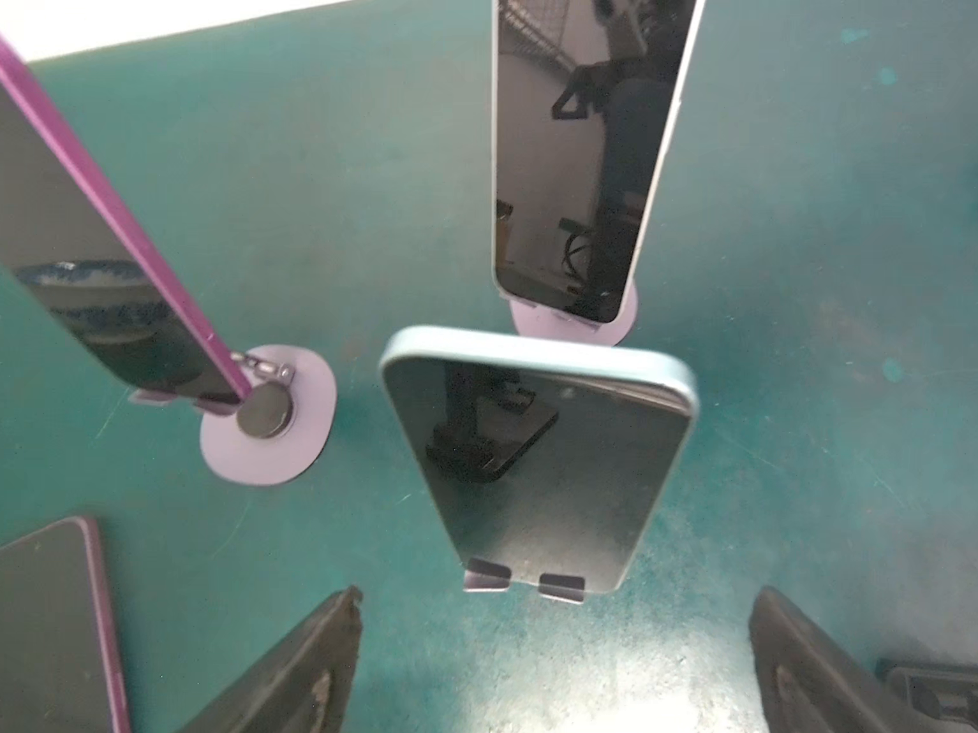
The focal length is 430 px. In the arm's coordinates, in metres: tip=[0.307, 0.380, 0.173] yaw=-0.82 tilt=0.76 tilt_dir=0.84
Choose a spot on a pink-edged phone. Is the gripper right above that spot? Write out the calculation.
Pink-edged phone: at (39, 614)
Going straight down, the gripper lands at: (567, 568)
Gap right in the image ~ -0.307 m
Gap up in the image ~ -0.037 m
Image right, in the arm's axes = (cos(yaw), sin(yaw)) = (cos(-0.82), sin(-0.82)) = (0.682, -0.731)
Image up, in the arm's axes = (-sin(yaw), cos(yaw)) = (0.731, 0.682)
Move = gap right * image right + gap up * image up = -0.307 * (0.682, -0.731) + (-0.037) * (0.731, 0.682) = (-0.236, 0.199) m
New position = tip + move = (0.307, 0.380) + (-0.236, 0.199) = (0.071, 0.579) m
Length of the move = sqrt((-0.236)**2 + 0.199**2) = 0.309 m
Lined up (within 0.02 m)? 0.309 >= 0.02, so no
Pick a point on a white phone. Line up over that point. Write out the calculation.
White phone: at (545, 428)
Going straight down, the gripper lands at: (567, 568)
Gap right in the image ~ -0.003 m
Gap up in the image ~ 0.040 m
Image right, in the arm's axes = (cos(yaw), sin(yaw)) = (cos(-0.82), sin(-0.82)) = (0.682, -0.731)
Image up, in the arm's axes = (-sin(yaw), cos(yaw)) = (0.731, 0.682)
Move = gap right * image right + gap up * image up = -0.003 * (0.682, -0.731) + 0.040 * (0.731, 0.682) = (0.027, 0.029) m
New position = tip + move = (0.307, 0.380) + (0.027, 0.029) = (0.334, 0.409) m
Length of the move = sqrt(0.027**2 + 0.029**2) = 0.040 m
Already lined up (within 0.02 m)? 0.040 >= 0.02, so no
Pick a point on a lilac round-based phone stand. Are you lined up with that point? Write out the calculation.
Lilac round-based phone stand: at (247, 460)
Going straight down, the gripper lands at: (567, 568)
Gap right in the image ~ -0.205 m
Gap up in the image ~ 0.046 m
Image right, in the arm's axes = (cos(yaw), sin(yaw)) = (cos(-0.82), sin(-0.82)) = (0.682, -0.731)
Image up, in the arm's axes = (-sin(yaw), cos(yaw)) = (0.731, 0.682)
Move = gap right * image right + gap up * image up = -0.205 * (0.682, -0.731) + 0.046 * (0.731, 0.682) = (-0.106, 0.181) m
New position = tip + move = (0.307, 0.380) + (-0.106, 0.181) = (0.201, 0.561) m
Length of the move = sqrt((-0.106)**2 + 0.181**2) = 0.210 m
Lined up (within 0.02 m)? 0.210 >= 0.02, so no
